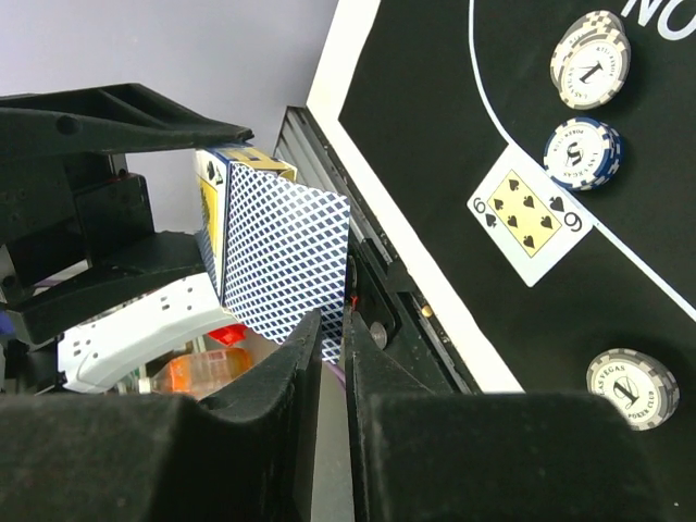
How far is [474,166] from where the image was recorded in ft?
1.122

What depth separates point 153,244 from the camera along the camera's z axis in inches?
10.13

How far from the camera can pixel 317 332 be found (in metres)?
0.123

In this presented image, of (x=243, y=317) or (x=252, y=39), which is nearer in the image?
(x=243, y=317)

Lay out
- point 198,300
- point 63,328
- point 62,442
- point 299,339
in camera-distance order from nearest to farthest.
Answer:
point 62,442
point 299,339
point 63,328
point 198,300

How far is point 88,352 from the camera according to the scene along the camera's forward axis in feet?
1.401

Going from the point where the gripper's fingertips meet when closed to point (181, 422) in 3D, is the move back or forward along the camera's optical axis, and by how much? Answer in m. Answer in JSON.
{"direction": "back", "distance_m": 0.115}

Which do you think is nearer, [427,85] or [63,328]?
[63,328]

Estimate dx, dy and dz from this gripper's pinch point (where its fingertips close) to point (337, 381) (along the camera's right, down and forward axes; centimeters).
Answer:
(-1.1, 13.3, 40.3)

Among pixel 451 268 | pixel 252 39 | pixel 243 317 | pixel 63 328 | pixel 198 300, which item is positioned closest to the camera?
pixel 243 317

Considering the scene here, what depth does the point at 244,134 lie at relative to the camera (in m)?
0.213

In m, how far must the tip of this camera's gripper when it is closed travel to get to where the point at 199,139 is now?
0.117

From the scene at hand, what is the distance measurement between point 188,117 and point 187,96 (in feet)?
1.343

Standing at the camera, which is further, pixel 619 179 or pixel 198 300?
pixel 198 300

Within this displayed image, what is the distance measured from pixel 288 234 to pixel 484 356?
245 millimetres

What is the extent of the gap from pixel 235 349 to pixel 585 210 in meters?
0.712

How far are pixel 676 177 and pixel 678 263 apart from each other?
0.045 meters

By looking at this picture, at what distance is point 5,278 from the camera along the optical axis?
20.1 centimetres

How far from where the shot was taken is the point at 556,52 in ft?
0.872

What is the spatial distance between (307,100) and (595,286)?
0.519 m

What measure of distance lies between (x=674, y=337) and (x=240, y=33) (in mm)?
554

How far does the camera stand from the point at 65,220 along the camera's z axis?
0.223 metres

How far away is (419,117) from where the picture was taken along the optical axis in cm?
39.7

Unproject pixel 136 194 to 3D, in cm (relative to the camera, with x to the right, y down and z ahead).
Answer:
(-12.9, -4.2, 25.6)

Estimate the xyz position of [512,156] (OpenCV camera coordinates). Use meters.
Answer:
(0.118, -0.078, 0.310)

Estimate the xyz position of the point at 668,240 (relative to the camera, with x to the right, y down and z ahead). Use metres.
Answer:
(0.171, -0.012, 0.228)

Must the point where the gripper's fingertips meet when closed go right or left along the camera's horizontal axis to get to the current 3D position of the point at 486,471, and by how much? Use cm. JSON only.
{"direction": "right", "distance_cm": 1.6}
